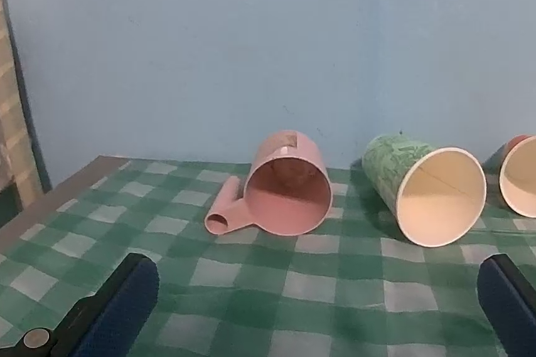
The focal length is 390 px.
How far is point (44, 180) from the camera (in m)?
0.50
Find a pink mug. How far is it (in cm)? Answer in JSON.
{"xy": [288, 191], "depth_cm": 37.1}
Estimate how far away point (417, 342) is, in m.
0.20
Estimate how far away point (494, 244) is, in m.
0.30
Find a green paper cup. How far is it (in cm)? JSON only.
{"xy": [435, 189], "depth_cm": 36.1}
